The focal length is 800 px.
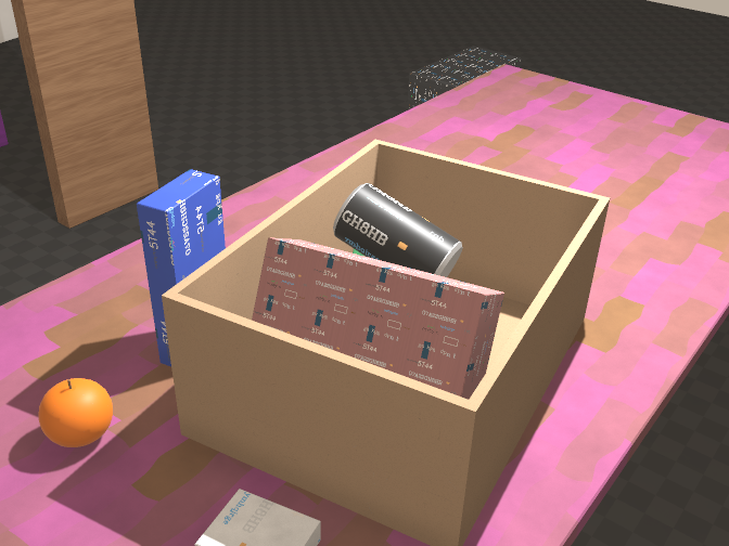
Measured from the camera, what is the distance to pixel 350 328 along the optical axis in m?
0.737

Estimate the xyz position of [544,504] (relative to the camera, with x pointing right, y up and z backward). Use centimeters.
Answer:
(16.7, -21.6, -74.3)

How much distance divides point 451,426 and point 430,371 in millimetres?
90

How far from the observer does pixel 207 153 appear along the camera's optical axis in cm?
280.3

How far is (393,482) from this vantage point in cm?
68.6

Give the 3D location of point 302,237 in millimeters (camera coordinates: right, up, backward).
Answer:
(-69, 39, -895)

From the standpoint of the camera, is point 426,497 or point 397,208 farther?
point 397,208

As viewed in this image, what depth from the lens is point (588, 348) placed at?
36.99 inches

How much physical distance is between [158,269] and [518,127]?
34.37 inches

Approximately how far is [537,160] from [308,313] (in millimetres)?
743

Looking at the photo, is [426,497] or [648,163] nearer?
[426,497]

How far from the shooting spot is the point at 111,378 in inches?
34.60

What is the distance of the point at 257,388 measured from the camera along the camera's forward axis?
0.714 meters

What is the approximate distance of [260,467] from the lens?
77.0 cm

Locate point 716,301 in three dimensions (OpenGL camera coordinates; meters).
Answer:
(0.456, -0.037, -1.026)

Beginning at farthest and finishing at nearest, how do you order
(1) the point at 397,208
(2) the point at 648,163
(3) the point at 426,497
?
1. (2) the point at 648,163
2. (1) the point at 397,208
3. (3) the point at 426,497

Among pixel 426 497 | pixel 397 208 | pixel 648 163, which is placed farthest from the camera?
pixel 648 163

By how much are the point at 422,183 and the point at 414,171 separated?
18 mm

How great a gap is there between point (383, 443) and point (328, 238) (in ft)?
1.128

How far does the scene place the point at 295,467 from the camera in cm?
74.3

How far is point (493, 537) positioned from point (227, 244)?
1.895 feet

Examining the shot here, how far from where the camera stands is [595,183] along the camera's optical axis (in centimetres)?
130.3
